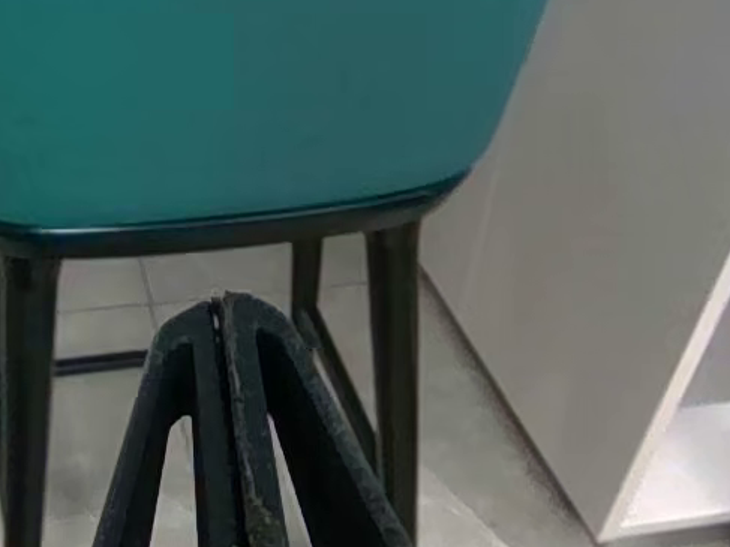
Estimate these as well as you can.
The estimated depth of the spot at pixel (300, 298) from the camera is 1075 millimeters.
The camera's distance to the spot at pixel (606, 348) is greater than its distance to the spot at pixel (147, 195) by 404 millimeters.
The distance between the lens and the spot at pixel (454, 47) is 552 millimeters.
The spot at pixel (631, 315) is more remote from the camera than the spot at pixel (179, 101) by 405 millimeters.
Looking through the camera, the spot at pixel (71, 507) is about 1033 millimeters away.
